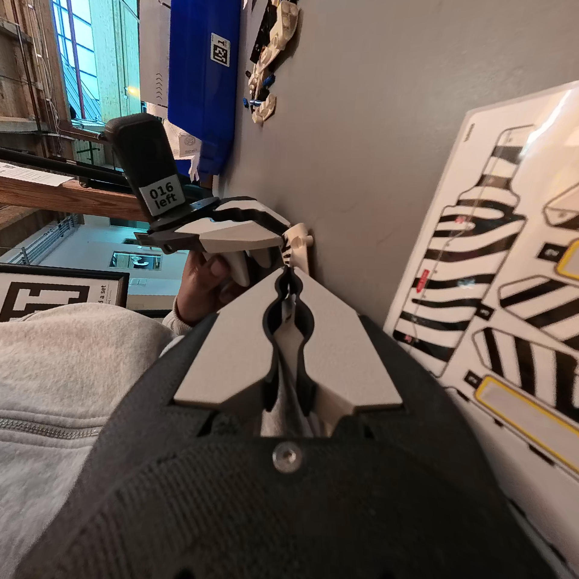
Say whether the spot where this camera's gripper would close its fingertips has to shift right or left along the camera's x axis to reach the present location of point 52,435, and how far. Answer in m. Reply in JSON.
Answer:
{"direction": "left", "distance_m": 0.185}

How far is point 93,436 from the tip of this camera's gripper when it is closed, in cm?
21.2

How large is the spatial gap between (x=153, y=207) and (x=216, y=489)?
0.852 feet

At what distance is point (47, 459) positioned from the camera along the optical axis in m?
0.177

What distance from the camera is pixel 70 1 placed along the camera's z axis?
4.151 metres

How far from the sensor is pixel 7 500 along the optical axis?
0.502ft

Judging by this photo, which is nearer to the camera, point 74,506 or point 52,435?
point 74,506

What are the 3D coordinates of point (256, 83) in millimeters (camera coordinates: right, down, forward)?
(-37, -234, 276)

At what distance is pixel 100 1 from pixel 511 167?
7290 millimetres

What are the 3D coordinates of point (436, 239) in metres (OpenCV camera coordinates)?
(0.049, -0.016, 0.081)

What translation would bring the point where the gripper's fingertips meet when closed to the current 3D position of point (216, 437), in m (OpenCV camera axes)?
(-0.016, 0.047, -0.099)

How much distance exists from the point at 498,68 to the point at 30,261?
553.0cm

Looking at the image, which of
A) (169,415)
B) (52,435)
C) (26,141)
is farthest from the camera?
(26,141)

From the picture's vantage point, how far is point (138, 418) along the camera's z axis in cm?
6.0

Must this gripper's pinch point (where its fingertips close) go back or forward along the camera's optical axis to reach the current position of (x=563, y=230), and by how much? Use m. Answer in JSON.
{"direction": "back", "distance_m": 0.099}

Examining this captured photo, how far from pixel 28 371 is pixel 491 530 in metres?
0.330

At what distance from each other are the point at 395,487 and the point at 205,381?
2.01 inches

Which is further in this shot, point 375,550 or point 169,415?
point 169,415

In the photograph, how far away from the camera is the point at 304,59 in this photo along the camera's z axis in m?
0.178

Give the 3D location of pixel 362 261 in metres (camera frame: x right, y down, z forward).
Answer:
(0.034, -0.013, 0.114)

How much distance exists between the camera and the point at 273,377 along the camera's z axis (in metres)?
0.072

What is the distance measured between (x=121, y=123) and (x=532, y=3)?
0.798 feet

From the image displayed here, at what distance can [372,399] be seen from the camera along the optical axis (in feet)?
0.213

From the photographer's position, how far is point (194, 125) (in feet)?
1.270

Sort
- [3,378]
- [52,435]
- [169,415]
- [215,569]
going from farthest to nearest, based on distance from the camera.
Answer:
[3,378] > [52,435] > [169,415] > [215,569]

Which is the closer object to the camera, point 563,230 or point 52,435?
point 563,230

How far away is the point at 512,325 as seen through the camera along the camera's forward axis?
6.1 cm
